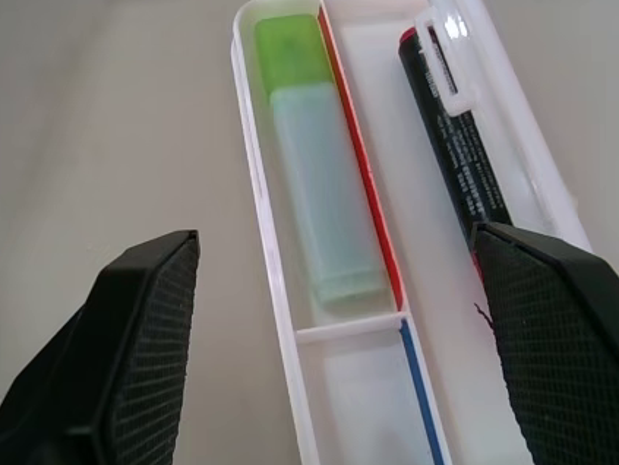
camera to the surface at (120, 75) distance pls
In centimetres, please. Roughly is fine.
25 cm
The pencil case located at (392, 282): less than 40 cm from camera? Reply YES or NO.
YES
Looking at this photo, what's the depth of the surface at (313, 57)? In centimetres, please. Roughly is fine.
23 cm
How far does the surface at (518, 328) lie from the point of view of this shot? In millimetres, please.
88 mm
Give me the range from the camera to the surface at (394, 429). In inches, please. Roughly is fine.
8 in
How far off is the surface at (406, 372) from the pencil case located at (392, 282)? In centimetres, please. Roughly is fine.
3 cm
